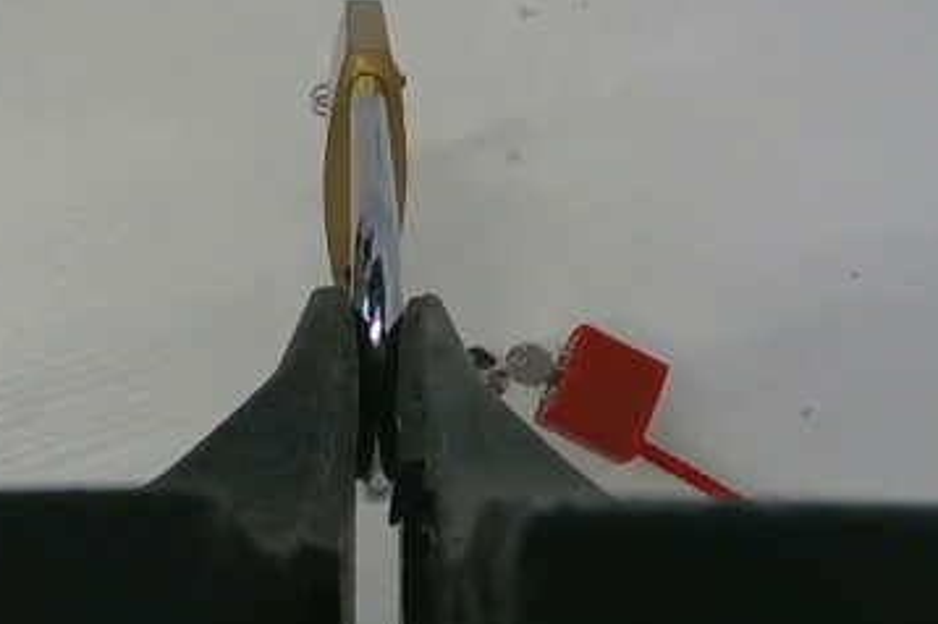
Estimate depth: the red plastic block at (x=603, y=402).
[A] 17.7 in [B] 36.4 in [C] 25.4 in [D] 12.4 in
[D] 12.4 in
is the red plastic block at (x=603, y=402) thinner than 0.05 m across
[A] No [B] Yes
[B] Yes
